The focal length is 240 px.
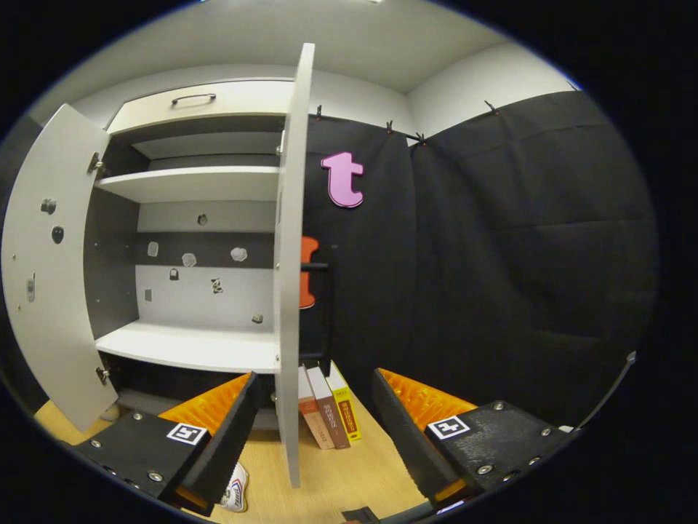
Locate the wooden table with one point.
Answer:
(339,481)

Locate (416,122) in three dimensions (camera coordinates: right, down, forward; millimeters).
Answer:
(721, -1504, 1791)

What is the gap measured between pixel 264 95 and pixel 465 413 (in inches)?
25.67

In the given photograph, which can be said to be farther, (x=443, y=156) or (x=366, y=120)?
(x=366, y=120)

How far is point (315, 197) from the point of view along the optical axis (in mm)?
848

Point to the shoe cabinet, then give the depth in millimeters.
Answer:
[193, 219], 612 millimeters

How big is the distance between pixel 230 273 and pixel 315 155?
2.057 feet

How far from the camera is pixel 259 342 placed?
0.553 m

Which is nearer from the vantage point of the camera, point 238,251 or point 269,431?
point 269,431

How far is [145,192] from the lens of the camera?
414 mm

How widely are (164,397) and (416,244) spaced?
3.842 ft

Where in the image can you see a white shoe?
(234,496)

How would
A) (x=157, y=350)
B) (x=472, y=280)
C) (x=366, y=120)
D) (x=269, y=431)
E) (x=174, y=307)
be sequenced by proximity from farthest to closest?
1. (x=366, y=120)
2. (x=472, y=280)
3. (x=174, y=307)
4. (x=269, y=431)
5. (x=157, y=350)

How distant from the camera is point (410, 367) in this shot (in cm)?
97.7

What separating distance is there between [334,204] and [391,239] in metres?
0.300

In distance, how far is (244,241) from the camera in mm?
691

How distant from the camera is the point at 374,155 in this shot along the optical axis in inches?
38.47

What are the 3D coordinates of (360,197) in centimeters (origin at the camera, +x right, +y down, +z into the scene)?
(5.3, -29.9, 92.3)

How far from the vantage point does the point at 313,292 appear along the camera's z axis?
83.5cm

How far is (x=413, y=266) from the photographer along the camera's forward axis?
1.030 m
